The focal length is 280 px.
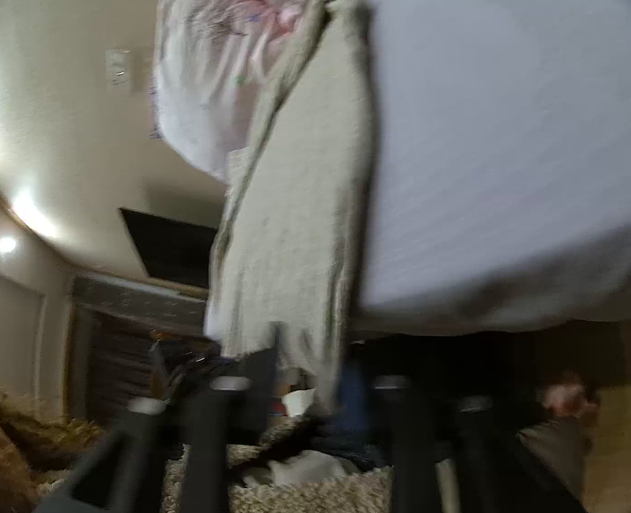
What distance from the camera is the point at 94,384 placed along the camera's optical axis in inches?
105.04

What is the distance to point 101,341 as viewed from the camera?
281.6cm

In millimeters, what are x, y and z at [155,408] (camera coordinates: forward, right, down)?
(67, -50, 46)

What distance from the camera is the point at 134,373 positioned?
2.877 metres

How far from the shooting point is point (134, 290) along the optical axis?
8.324 feet

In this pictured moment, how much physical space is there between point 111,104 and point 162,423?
1.047m

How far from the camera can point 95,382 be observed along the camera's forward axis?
8.790 ft

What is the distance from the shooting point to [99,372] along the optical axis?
2726mm

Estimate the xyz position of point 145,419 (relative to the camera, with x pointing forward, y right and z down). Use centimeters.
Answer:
(6.2, -5.0, 4.7)

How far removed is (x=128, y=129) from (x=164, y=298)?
2168 mm

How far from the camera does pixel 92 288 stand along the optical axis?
242.7cm

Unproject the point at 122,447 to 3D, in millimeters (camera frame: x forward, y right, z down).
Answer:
(51, -55, 53)

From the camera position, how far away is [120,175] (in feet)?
3.397

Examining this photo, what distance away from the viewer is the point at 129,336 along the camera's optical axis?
2.943m
